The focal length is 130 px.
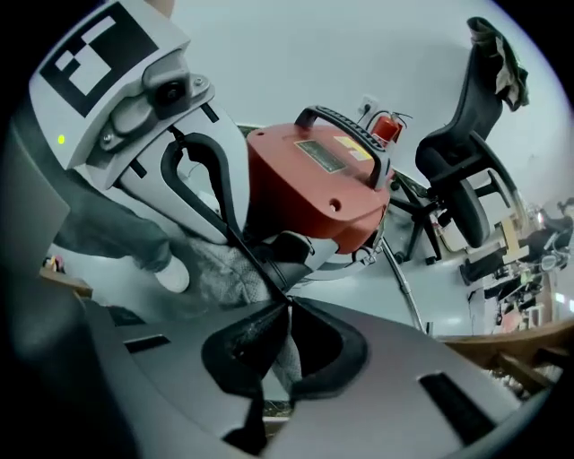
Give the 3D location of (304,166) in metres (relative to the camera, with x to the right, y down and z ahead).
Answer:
(0.014, -0.064, 0.129)

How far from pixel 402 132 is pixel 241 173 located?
1086 millimetres

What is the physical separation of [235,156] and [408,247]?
86.3 centimetres

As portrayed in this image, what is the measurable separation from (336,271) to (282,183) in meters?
0.17

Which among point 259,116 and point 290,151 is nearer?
point 290,151

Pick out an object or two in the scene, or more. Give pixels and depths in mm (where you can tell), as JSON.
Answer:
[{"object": "black round inlet", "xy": [289, 255], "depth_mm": 134}, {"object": "grey cloth dust bag", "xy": [211, 269]}]

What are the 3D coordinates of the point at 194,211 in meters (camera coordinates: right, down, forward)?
(-0.072, -0.014, 0.088)

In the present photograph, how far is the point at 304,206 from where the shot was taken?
0.378 feet

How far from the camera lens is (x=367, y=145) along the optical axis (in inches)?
4.74

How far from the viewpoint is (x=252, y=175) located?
0.452 feet

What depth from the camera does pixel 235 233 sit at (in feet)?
0.37

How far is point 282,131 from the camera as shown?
0.498 feet

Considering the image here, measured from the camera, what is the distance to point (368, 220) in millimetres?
141

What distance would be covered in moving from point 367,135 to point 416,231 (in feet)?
2.63

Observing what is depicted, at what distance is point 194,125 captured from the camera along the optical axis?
67 mm

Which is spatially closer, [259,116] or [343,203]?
[343,203]

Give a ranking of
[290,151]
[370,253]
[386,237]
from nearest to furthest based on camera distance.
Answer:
[290,151] < [370,253] < [386,237]

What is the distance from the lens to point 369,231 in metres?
0.15
